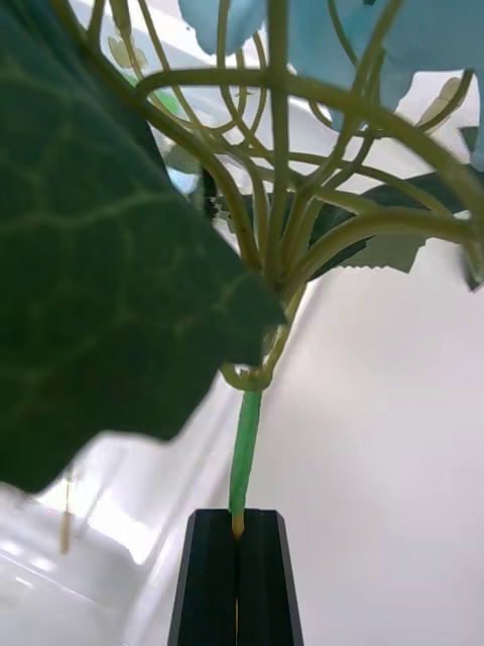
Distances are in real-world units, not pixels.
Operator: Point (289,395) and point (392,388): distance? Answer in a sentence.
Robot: The straight-line distance between point (289,395) and point (392,388) is 8 cm.
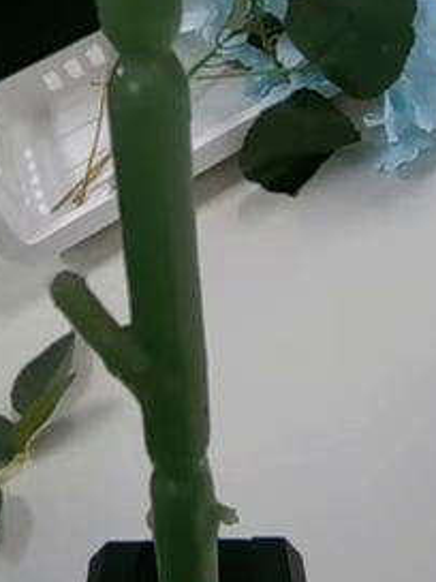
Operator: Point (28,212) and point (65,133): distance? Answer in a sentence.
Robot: The straight-line distance between point (28,212) and point (65,133) is 13 cm.
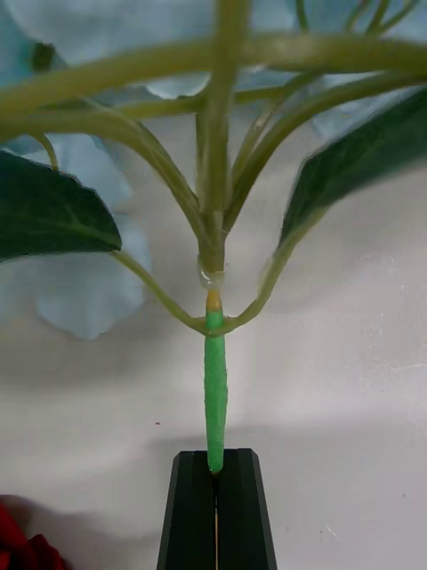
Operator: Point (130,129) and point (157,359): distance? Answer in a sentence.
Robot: The straight-line distance between point (130,129) and point (157,359) is 6 cm.
